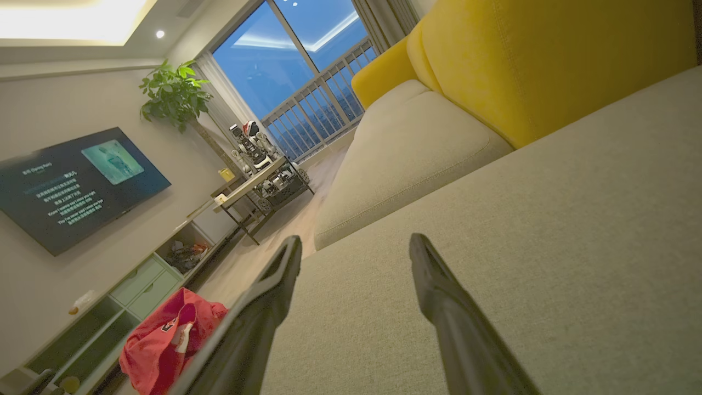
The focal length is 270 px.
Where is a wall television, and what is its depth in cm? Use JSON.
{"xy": [77, 186], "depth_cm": 197.2}
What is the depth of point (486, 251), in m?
0.277
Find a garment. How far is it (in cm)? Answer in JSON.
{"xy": [164, 340], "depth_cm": 39.7}
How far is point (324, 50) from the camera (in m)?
3.389
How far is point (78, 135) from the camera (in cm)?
219.9
